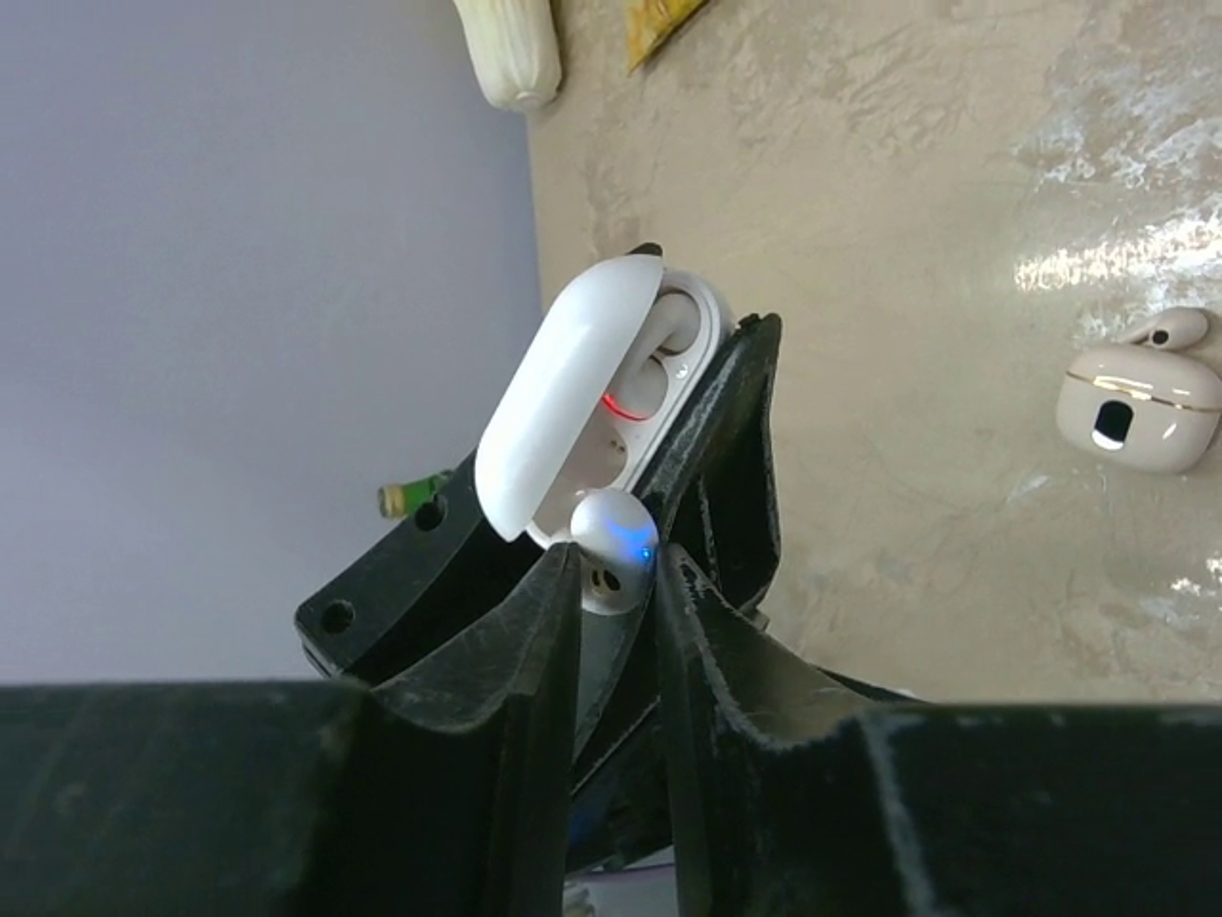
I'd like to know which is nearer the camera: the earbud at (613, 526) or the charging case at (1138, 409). The earbud
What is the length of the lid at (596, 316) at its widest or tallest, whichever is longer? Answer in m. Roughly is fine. 0.06 metres
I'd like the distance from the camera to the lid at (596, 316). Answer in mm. 140 millimetres
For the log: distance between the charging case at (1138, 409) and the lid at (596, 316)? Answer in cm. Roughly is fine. 24 centimetres
